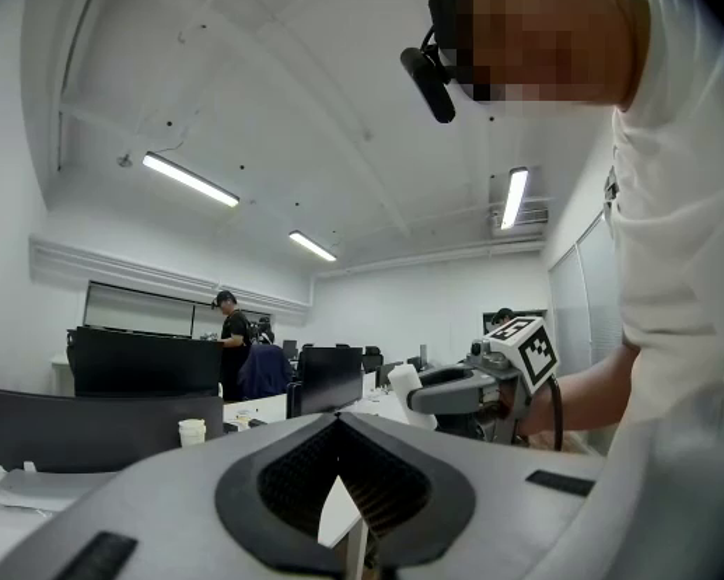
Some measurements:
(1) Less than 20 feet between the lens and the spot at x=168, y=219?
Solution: yes
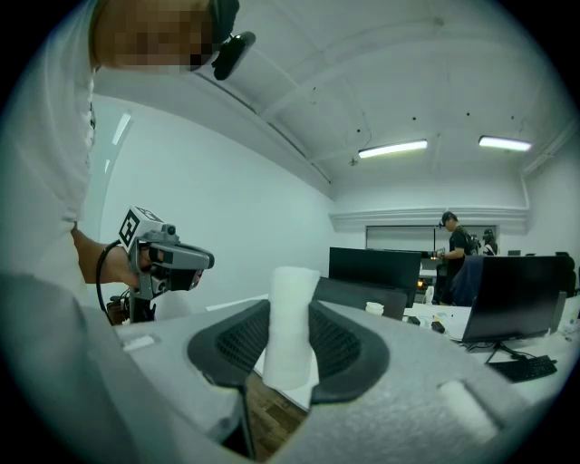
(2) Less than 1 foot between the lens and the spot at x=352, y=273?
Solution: no
